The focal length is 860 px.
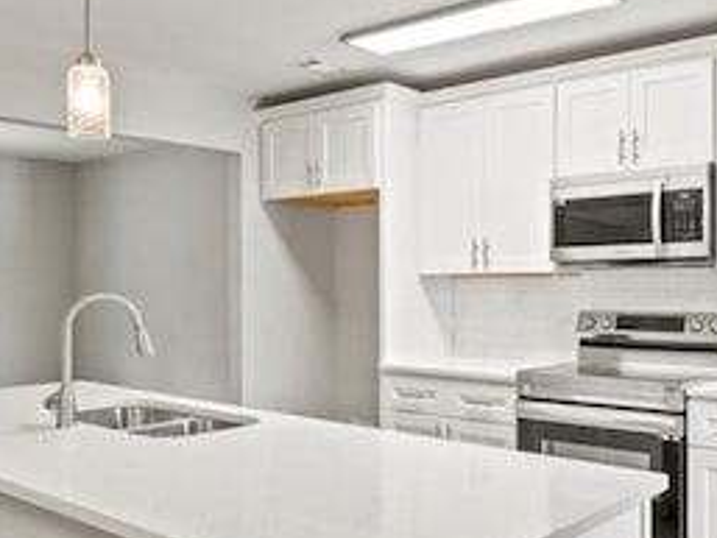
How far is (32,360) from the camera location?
755cm

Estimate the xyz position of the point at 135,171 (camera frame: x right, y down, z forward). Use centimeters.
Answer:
(-177, -78, 697)

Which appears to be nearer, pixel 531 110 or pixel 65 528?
pixel 65 528

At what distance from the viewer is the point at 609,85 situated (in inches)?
150

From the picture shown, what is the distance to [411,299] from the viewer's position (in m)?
4.63

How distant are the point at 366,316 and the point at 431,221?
1046 mm

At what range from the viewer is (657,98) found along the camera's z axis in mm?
3666

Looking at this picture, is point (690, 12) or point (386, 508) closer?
point (386, 508)

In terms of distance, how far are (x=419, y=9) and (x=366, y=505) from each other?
7.65 ft

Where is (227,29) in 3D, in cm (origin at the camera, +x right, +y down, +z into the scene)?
(-56, -105, 380)

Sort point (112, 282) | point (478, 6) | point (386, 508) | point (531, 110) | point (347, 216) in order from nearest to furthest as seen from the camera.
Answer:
point (386, 508), point (478, 6), point (531, 110), point (347, 216), point (112, 282)

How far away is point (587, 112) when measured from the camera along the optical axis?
12.7ft

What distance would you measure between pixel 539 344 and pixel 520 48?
149 centimetres

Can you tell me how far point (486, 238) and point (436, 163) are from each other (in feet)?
1.72

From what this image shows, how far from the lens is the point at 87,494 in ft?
6.04

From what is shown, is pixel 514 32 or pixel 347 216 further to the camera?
pixel 347 216

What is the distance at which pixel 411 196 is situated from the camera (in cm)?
462

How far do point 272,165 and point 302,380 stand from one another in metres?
1.34

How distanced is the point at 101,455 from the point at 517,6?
2229 mm

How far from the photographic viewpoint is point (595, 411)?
11.6ft

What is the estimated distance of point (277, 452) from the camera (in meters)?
2.24

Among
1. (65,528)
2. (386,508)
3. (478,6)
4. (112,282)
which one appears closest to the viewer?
(386,508)

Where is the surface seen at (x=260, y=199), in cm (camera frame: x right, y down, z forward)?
(-56, -41, 509)
